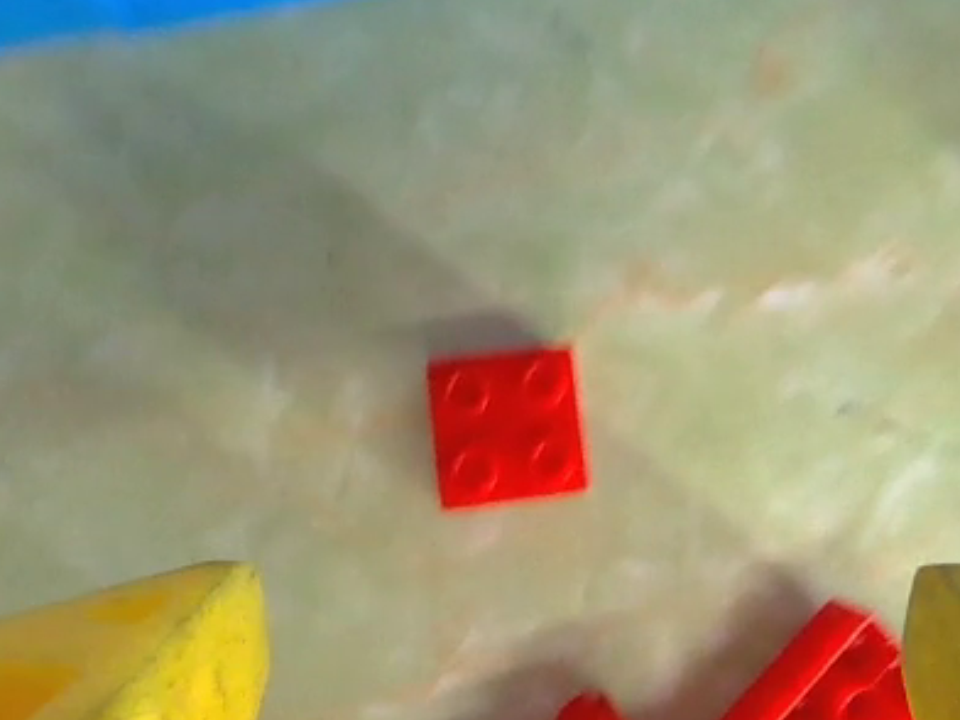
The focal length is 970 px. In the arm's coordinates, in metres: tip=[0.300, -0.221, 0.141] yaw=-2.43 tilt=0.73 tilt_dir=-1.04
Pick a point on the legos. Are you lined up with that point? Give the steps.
Legos: at (508, 427)
Where the gripper would land if lowered straight down: (501, 499)
Gap right in the image ≈ 0.000 m
Gap up in the image ≈ 0.014 m
Image right, in the arm's axes = (cos(yaw), sin(yaw)) = (cos(-2.43), sin(-2.43)) = (-0.757, -0.653)
Image up, in the arm's axes = (-sin(yaw), cos(yaw)) = (0.653, -0.757)
Move = gap right × image right + gap up × image up = 0.000 × (-0.757, -0.653) + 0.014 × (0.653, -0.757) = (0.009, -0.011) m
Goal = tip + move = (0.300, -0.221) + (0.009, -0.011) = (0.309, -0.232) m
Length of the move = √(0.009² + (-0.011)²) = 0.014 m
Lined up (within 0.02 m)? 0.014 < 0.02, so yes
